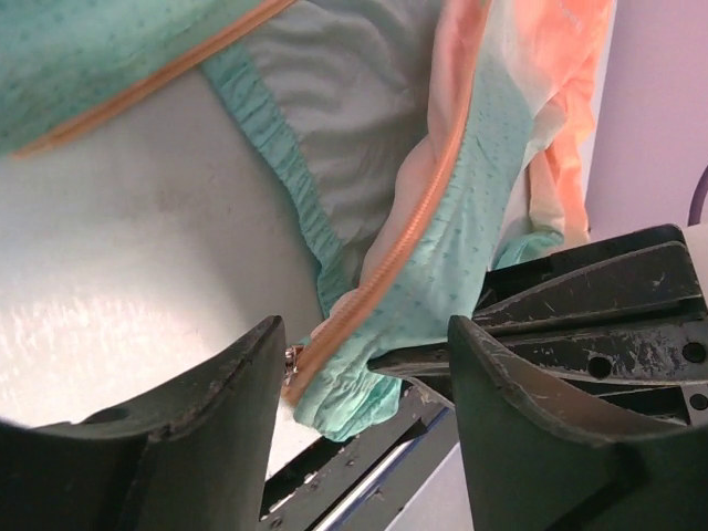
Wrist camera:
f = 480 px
- which nearer the jacket near (454, 249) or the spot at (471, 104): The jacket near (454, 249).
- depth of the spot at (305, 267): 25.5 cm.
- more distant: the orange zipper near (420, 210) or the spot at (483, 342): The orange zipper near (420, 210).
- the jacket near (454, 249) distance from the orange zipper near (420, 210): 1.9 cm.
- the spot at (589, 500) camera depth: 5.6 cm.
- lens-to-spot at (299, 103) distance: 22.2 cm.
